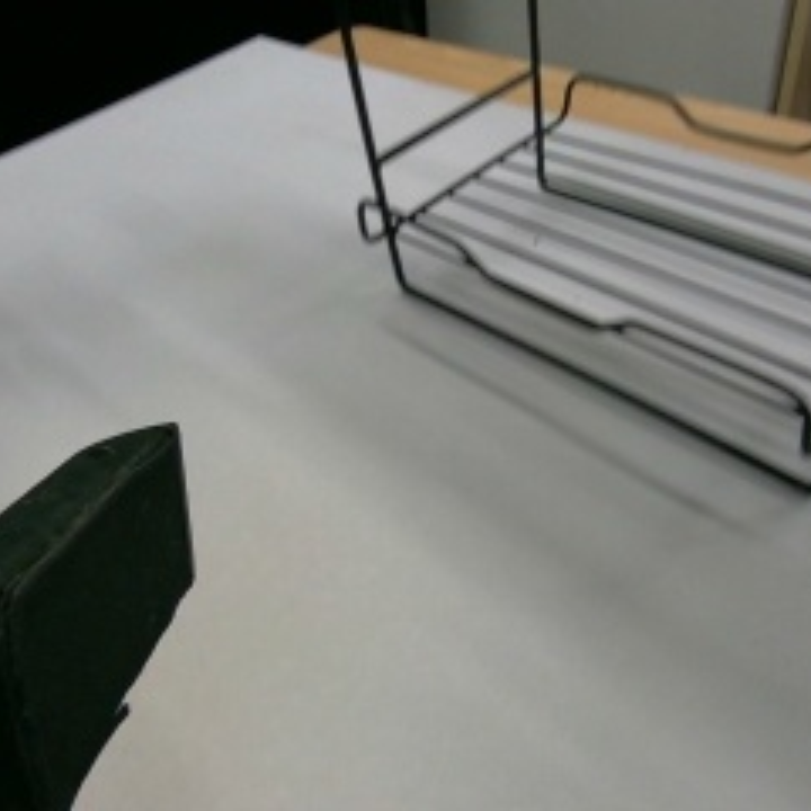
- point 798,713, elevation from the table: 0 millimeters.
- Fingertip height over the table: 120 millimeters.
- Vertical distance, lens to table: 205 millimeters.
